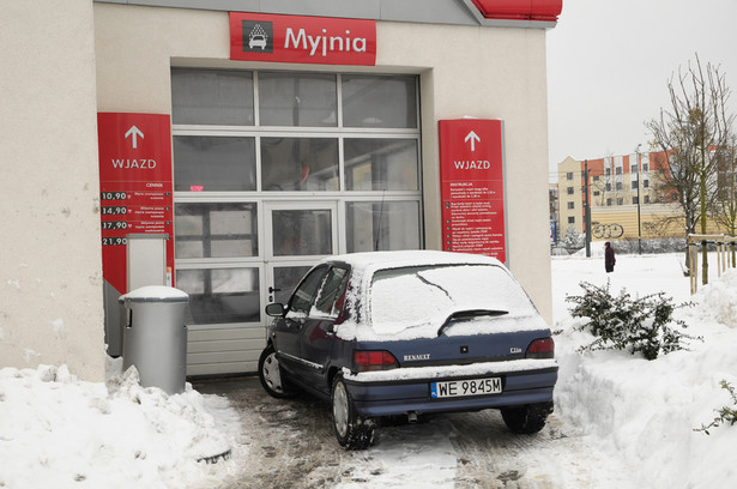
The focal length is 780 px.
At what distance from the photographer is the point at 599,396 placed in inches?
259

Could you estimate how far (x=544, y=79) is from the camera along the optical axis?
37.6 ft

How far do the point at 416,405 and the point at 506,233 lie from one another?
5.89 m

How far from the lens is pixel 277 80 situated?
35.7ft

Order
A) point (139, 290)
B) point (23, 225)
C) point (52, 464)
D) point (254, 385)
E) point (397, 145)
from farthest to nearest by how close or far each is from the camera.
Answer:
point (397, 145) > point (254, 385) > point (139, 290) > point (23, 225) > point (52, 464)

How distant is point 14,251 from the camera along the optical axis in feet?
19.9

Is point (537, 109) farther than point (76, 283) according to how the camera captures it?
Yes

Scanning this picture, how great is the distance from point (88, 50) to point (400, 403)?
3.81m

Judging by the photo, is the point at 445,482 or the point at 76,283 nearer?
the point at 445,482

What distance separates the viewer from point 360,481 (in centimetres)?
531

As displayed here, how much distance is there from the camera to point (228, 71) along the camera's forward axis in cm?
1069

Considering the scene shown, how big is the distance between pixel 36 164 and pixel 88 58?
98cm

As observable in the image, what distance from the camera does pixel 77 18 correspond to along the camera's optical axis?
636 cm

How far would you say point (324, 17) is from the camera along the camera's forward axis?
10.4 meters

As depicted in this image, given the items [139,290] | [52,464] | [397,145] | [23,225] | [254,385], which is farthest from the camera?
[397,145]

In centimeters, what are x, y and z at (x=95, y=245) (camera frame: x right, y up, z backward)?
(-224, 0, -638)

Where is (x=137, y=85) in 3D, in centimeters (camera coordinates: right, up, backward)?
(-290, 199, -979)

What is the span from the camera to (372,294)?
20.0 feet

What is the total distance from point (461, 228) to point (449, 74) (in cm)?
219

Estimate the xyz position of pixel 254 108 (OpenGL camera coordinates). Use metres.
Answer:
(-1.57, 1.88, -10.75)

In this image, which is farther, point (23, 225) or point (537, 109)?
point (537, 109)

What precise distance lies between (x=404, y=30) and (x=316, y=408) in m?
5.52

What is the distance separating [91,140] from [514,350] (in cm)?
381
